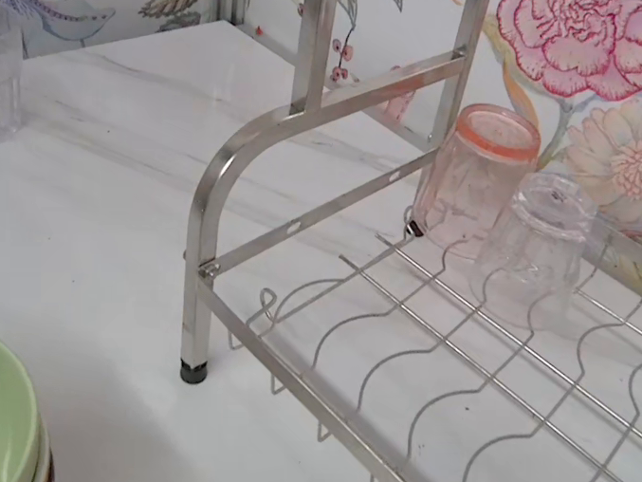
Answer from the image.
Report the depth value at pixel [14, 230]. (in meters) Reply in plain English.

Relative to the camera, pixel [14, 230] sits at a depth of 0.46 meters.

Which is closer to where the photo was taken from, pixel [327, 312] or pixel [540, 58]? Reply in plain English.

For pixel [327, 312] versus pixel [540, 58], closer to the camera is pixel [327, 312].

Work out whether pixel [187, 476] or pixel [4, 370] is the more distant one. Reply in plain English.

Comparing pixel [187, 476] with pixel [4, 370], the object at greater depth is pixel [187, 476].

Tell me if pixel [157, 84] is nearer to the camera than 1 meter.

yes

